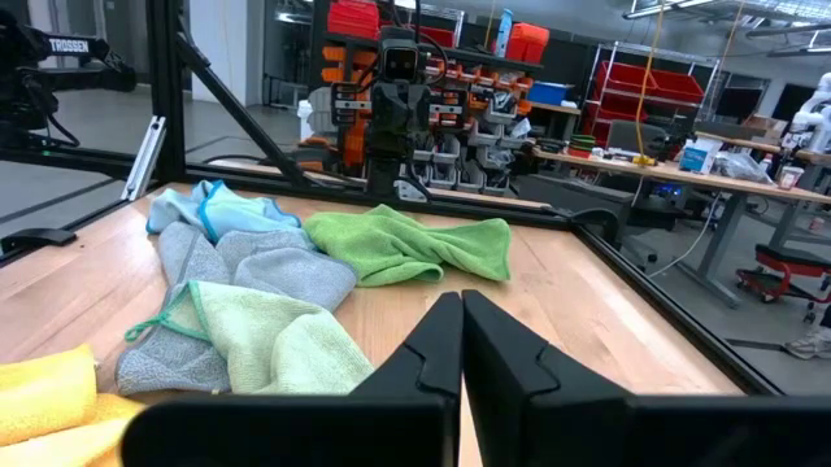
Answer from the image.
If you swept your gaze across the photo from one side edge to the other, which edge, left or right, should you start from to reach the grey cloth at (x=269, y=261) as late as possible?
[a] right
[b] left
a
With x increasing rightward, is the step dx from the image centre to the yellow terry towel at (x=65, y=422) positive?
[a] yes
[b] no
b
